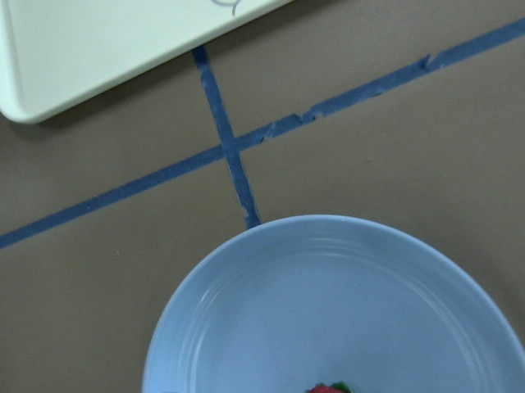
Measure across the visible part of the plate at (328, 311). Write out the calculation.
Real size ~ 17.0 cm
Edge pixels: (167, 304), (495, 304)
Size in the image = 495 - 167 = 328 px
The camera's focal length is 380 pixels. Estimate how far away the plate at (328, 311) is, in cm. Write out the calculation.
Distance = focal length * real size / size in the image = 380 * 17.0 / 328 = 19.7 cm
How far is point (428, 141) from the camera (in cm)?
21.8
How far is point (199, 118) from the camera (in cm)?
25.9
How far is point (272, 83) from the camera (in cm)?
24.9
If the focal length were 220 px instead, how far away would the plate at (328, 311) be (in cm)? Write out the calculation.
Distance = focal length * real size / size in the image = 220 * 17.0 / 328 = 11.4 cm
